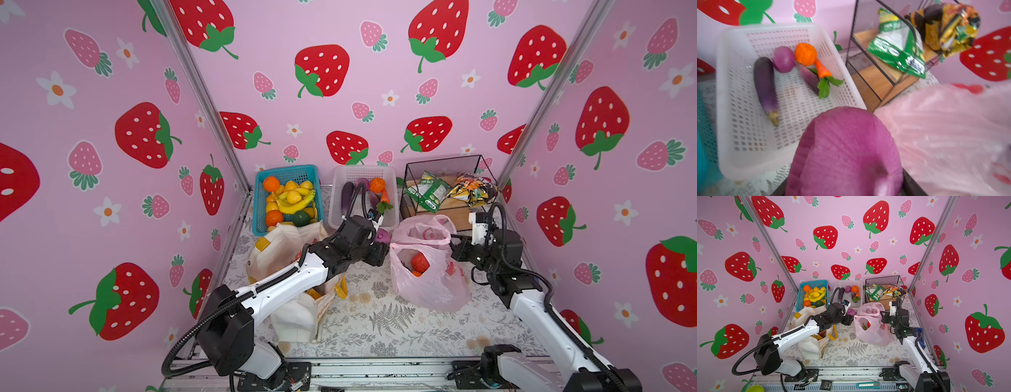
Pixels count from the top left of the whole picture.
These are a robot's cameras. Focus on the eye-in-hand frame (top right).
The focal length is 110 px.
Input: Along the viewing direction, how far away is the orange pumpkin at (805, 54)? Use m.
Output: 0.340 metres
Input: Who's farther from the camera here, the eggplant at (764, 86) or the spot at pixel (748, 173)?
Output: The eggplant at (764, 86)
Input: How far away from the viewer does the carrot at (822, 68) sit? Use m.
Output: 0.335 metres
Input: Find the distance between the carrot at (822, 68) and the orange pumpkin at (805, 54). Use m.
Output: 0.069 metres
Input: Is the spot at pixel (720, 134) or is the spot at pixel (746, 133) the farther one from the camera?
Output: The spot at pixel (746, 133)
Input: Which is closer to the camera if you compare the spot at pixel (730, 58) and the spot at pixel (747, 52)?
Output: The spot at pixel (730, 58)
Input: What's the depth of the spot at pixel (735, 41) in this frame? Use m.
Output: 0.290 metres
Input: Depth to the spot at pixel (737, 76), please. Use m.
Output: 0.258 metres
